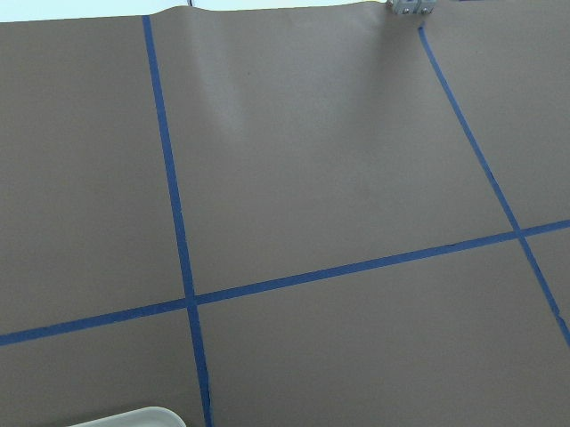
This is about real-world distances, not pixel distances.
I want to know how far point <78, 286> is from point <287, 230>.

0.220 m

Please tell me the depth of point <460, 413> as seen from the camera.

0.413 m

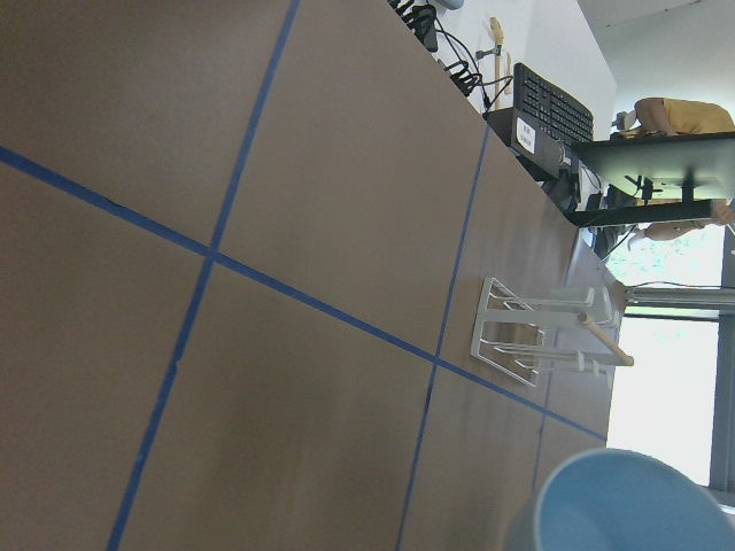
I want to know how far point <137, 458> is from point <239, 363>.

0.122 m

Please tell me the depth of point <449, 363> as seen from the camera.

0.800 m

